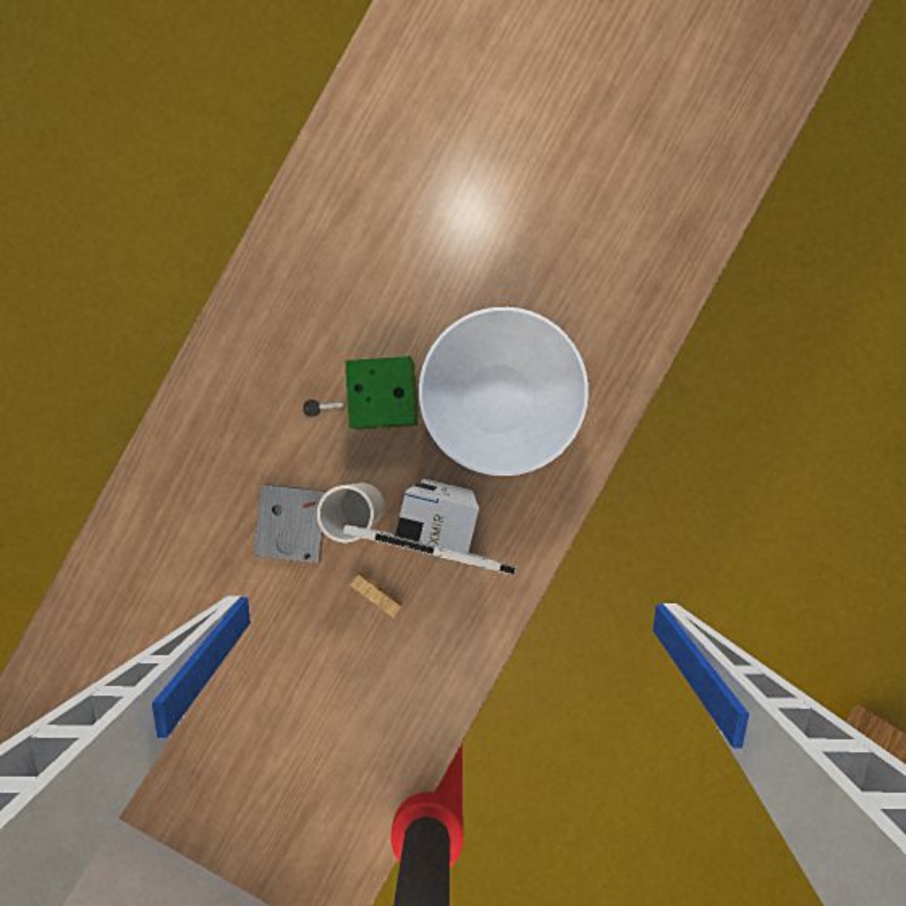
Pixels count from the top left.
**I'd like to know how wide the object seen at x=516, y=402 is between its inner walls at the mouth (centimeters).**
about 17.9 cm

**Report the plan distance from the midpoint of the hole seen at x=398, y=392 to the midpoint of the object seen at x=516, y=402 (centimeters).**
about 12.0 cm

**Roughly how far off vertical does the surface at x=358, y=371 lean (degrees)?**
about 90°

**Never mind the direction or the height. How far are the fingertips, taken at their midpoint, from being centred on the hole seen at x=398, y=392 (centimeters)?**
about 13.6 cm

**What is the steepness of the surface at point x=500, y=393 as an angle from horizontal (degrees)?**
about 0°

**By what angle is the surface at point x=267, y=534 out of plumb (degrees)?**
about 88°

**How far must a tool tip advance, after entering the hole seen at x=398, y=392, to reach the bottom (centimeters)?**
about 2.1 cm

